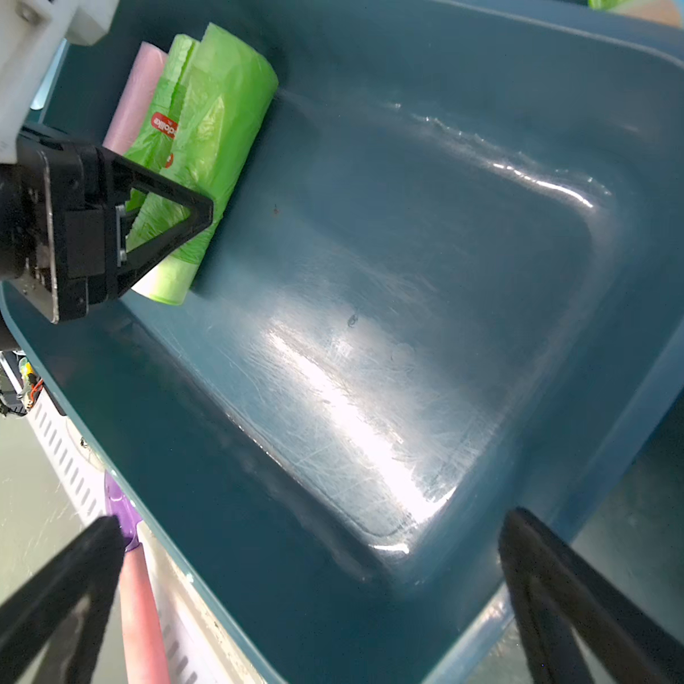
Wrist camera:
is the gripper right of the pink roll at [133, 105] yes
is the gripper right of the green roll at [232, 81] yes
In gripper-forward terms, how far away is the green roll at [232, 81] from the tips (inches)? 7.5in
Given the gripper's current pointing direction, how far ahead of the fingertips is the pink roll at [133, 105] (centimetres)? 23.9cm
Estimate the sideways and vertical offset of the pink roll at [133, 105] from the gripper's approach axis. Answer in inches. 4.6in to the left, 3.8in up
